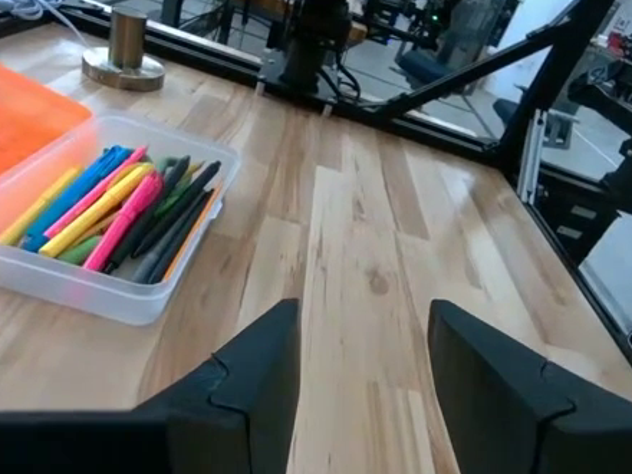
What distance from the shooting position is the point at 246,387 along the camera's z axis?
0.066m

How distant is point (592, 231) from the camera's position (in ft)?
2.696

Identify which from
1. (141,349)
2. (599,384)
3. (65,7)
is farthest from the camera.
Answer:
(65,7)

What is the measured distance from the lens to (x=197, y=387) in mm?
66

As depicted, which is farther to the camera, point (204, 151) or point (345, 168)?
point (345, 168)

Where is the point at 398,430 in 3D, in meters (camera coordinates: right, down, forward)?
(0.051, 0.119, 0.284)

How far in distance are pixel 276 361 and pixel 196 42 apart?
0.788m

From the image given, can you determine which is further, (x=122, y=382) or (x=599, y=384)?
(x=599, y=384)

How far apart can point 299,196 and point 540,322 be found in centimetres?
26.8

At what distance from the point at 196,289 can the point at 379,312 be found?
0.145m

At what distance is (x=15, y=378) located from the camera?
23.8cm

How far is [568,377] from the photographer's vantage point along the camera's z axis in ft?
0.221

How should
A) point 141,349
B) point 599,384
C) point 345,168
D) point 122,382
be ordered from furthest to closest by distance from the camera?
point 345,168 > point 599,384 > point 141,349 > point 122,382

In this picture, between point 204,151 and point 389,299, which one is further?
point 204,151

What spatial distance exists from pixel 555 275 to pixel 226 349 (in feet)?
1.747

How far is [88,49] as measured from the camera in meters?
0.639

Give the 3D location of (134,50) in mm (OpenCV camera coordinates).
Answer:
(-222, -228, 576)

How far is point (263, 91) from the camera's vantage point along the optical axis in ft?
2.351

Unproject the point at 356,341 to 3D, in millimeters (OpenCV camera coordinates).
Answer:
(30, 76, 337)

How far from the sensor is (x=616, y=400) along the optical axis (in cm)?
6.1

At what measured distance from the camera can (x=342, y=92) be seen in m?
0.752

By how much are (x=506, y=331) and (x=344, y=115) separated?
45.6 centimetres

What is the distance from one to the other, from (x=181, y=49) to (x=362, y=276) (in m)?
0.510
